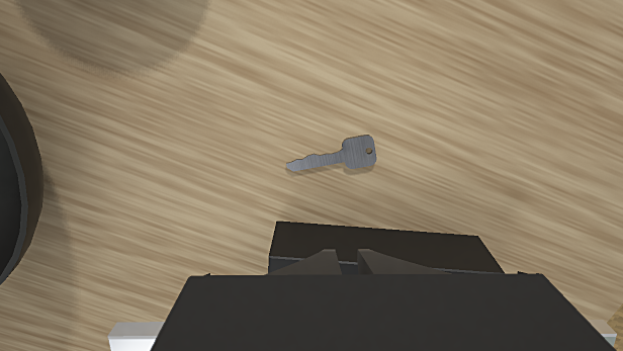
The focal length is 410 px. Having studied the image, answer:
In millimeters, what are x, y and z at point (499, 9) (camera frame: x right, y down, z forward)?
(95, -84, 207)

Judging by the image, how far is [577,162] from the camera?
23.5cm

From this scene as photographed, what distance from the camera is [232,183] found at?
245 millimetres

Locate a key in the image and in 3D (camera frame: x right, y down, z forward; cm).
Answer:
(346, 155), at (2.0, -1.2, 23.4)

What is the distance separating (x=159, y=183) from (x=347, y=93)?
124 millimetres

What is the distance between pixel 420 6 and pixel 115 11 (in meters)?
0.16

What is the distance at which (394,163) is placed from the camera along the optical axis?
23.8 centimetres

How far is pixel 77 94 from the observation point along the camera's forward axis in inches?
8.98

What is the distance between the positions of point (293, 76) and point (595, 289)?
0.24 m

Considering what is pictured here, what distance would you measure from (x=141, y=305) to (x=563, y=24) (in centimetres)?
30.5

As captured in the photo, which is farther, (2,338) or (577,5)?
(2,338)

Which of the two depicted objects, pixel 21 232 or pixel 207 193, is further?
pixel 207 193

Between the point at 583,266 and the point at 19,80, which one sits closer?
the point at 19,80

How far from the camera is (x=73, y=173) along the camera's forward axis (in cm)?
24.5

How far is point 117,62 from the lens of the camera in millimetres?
221

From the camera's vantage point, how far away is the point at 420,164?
238 mm

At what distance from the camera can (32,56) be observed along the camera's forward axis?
221 mm

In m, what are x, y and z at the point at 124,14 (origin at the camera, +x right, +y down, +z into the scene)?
(-0.097, -0.083, 0.212)
